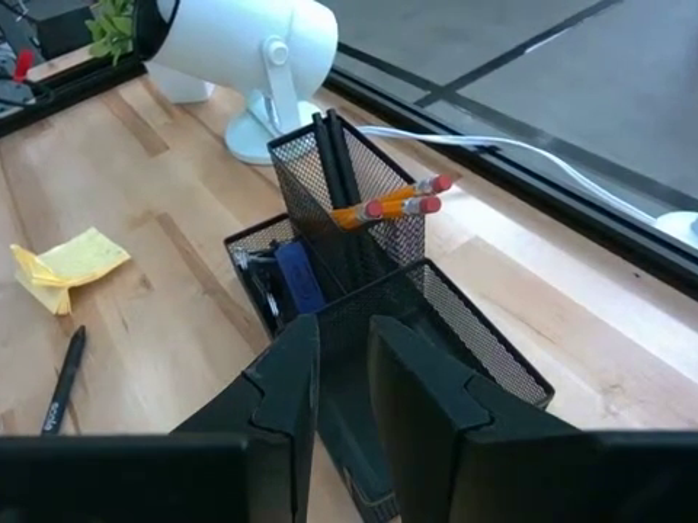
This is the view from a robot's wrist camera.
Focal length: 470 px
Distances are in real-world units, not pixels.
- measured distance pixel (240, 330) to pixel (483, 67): 2176 millimetres
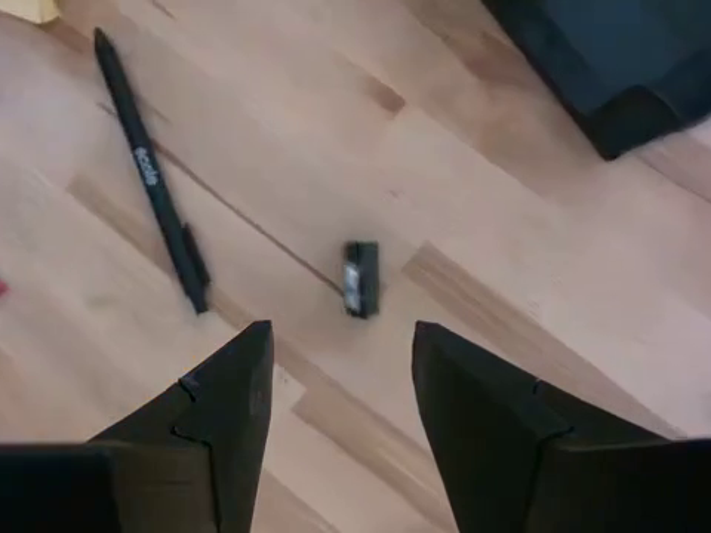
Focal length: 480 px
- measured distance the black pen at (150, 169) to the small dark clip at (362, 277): 110 millimetres
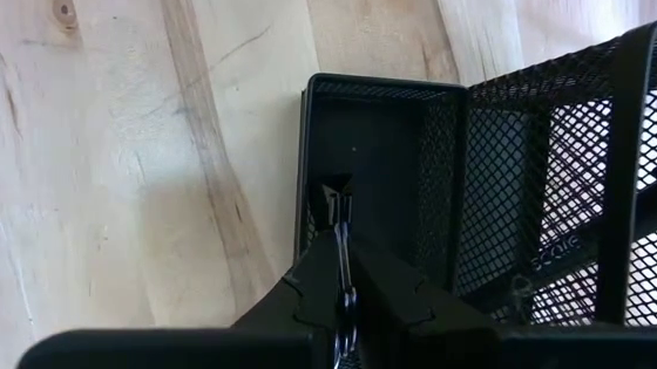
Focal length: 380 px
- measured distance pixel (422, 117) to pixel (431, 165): 20 millimetres
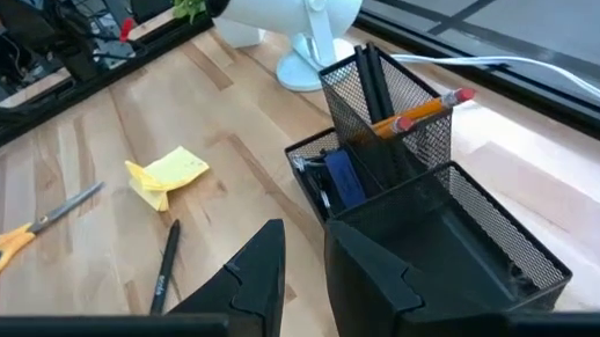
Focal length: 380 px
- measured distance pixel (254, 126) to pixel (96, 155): 231 millimetres
